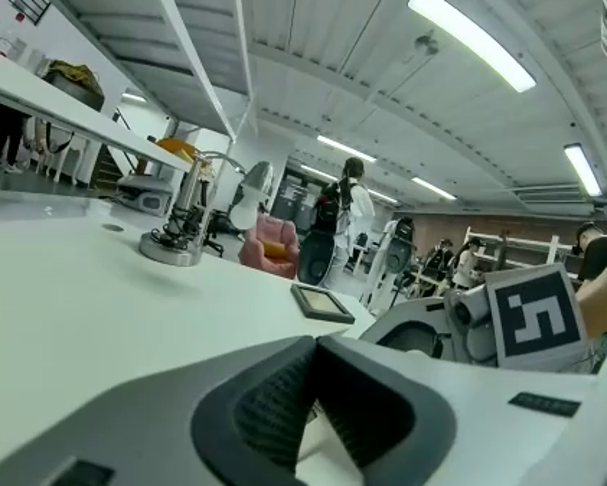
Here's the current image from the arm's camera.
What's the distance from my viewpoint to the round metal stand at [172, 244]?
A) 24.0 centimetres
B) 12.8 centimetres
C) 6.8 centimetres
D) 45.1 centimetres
D)

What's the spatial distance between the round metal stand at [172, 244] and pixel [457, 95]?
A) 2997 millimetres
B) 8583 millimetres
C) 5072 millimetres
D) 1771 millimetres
A)

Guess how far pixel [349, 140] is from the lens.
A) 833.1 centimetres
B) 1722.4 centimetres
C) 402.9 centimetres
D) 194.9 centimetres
C)

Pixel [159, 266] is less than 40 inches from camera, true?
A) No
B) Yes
B)

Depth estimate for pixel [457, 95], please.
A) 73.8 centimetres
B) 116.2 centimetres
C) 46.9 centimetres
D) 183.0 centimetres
D)

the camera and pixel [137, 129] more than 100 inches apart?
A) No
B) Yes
B)

